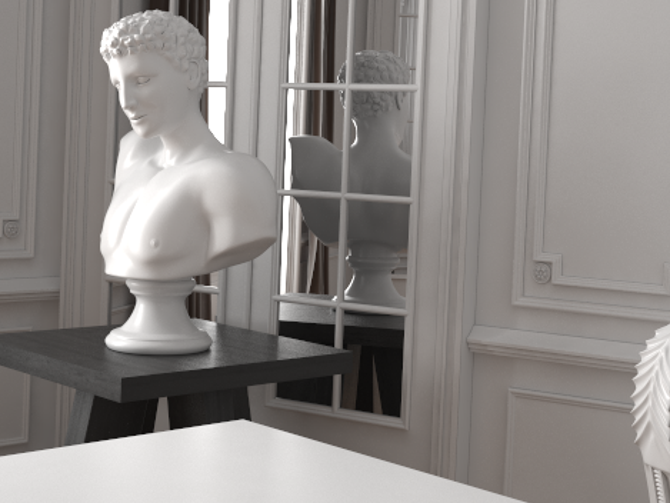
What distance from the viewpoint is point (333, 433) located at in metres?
3.92

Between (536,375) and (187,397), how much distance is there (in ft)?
3.23

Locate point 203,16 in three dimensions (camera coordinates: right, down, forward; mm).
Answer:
(-427, -767, 4119)

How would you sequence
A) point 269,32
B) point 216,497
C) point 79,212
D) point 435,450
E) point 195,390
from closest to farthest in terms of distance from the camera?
point 216,497 → point 195,390 → point 435,450 → point 269,32 → point 79,212

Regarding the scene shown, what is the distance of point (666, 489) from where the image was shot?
2.91m

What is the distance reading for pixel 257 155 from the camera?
158 inches

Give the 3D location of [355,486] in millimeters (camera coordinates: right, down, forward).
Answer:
(35, 397, 2165)

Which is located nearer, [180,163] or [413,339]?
[180,163]

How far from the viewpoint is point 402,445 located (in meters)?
3.79

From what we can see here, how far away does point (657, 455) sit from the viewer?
290 centimetres

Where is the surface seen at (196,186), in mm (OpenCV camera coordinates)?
(-363, -173, 3349)

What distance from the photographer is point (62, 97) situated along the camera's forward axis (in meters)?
4.51

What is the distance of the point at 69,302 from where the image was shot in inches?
176

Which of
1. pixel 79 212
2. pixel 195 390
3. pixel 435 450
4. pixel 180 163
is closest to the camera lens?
pixel 195 390

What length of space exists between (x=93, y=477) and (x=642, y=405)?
4.43 feet

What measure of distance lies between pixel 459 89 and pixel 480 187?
296 millimetres

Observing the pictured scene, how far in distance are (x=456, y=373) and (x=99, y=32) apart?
5.73ft

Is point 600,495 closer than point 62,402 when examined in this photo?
Yes

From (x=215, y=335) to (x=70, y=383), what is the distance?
24.8 inches

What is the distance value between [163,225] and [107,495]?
1.35 meters

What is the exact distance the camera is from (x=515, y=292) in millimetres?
3615

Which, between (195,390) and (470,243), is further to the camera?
(470,243)

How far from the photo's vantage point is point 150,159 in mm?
3577
